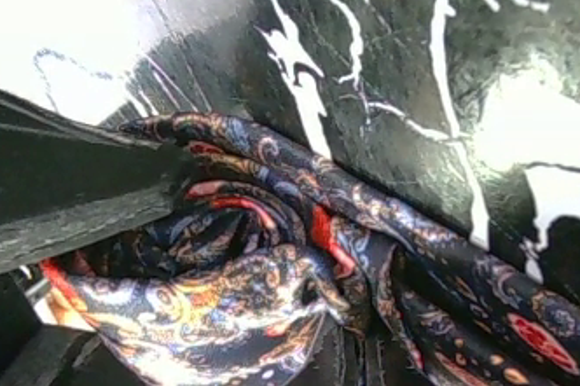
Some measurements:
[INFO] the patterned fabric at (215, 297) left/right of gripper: left
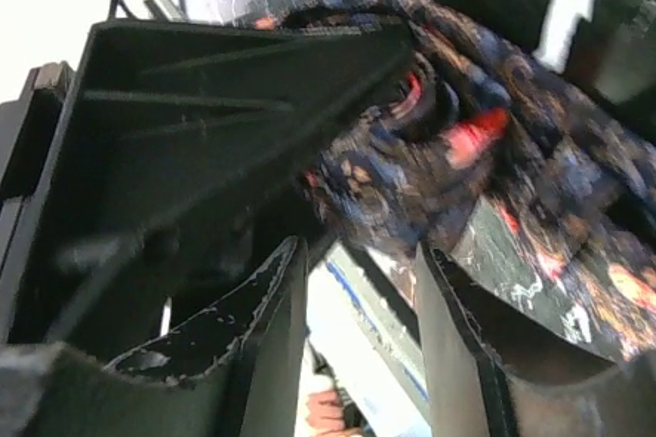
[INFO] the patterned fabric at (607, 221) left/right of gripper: right
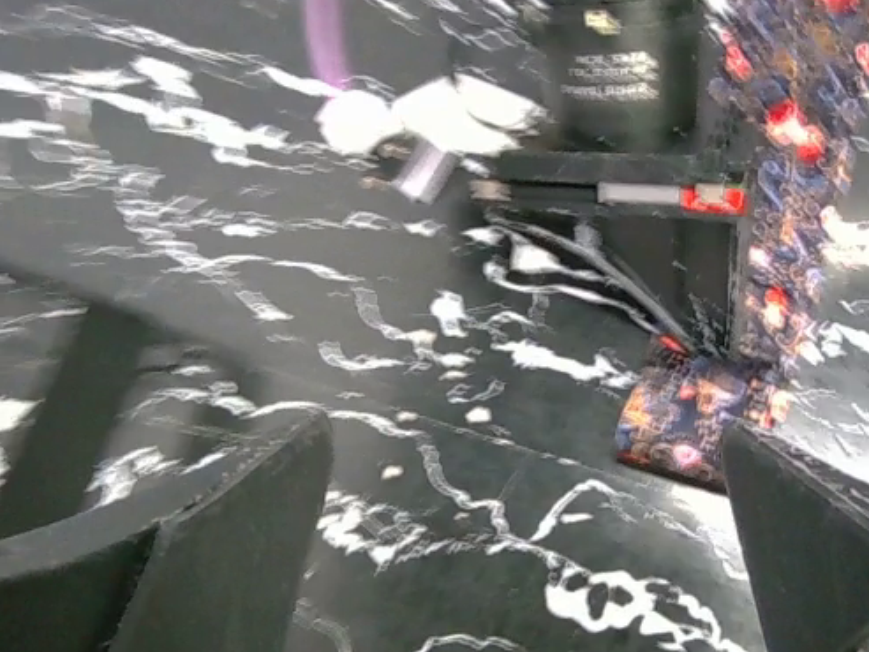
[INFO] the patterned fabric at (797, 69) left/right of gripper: right
